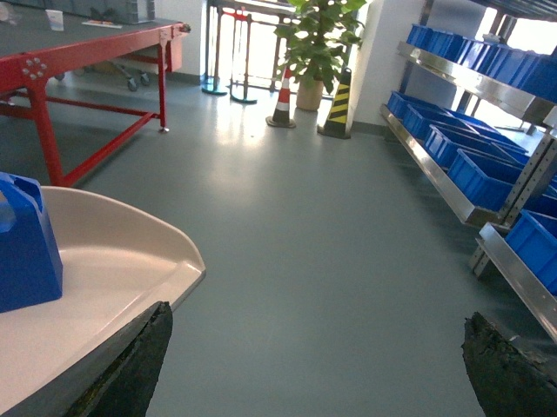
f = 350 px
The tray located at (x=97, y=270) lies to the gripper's left.
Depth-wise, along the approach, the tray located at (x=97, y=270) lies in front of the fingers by 5.7 in.
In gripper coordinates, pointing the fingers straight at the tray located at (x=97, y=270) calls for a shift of 6.6 in to the left and 4.4 in down.
